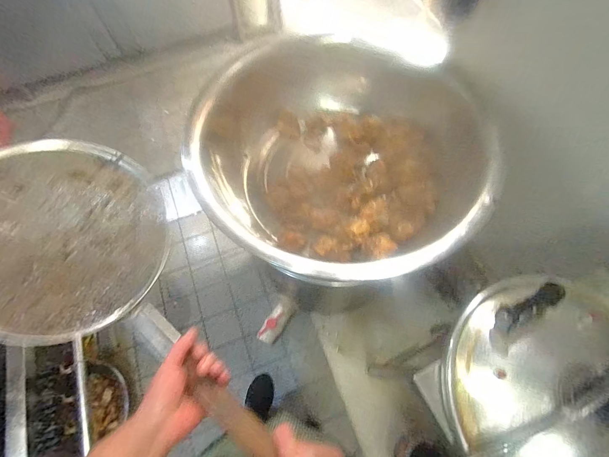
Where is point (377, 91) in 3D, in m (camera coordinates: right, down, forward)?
(0.226, -0.423, 0.942)

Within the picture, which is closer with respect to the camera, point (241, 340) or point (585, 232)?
point (585, 232)

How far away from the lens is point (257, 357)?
1.31 meters

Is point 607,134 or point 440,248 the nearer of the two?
point 440,248

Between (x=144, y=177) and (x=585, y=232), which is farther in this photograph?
(x=585, y=232)

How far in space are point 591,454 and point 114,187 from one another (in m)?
0.84

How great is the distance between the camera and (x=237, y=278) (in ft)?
4.81

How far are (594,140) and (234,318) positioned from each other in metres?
1.38

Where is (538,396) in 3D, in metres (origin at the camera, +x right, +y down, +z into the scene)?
(0.368, 0.264, 0.476)

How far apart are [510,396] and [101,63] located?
2.67m

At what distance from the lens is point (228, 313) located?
1394 millimetres

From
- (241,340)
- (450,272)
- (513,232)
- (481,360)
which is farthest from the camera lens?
(241,340)

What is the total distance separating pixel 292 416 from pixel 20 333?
106.2cm

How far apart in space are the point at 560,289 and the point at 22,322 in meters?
0.83

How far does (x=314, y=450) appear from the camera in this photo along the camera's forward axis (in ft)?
1.15

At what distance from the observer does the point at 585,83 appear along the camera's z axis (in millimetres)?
753

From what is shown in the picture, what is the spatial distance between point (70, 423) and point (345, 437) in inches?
37.95

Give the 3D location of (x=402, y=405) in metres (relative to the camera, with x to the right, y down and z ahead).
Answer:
(0.382, 0.688, 1.182)

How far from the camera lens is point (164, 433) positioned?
34.9cm

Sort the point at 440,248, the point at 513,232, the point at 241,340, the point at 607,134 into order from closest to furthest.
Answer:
the point at 440,248 → the point at 607,134 → the point at 513,232 → the point at 241,340

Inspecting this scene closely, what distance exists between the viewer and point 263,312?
4.520 feet

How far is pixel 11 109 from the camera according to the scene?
1.92 m

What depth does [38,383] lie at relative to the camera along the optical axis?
988mm
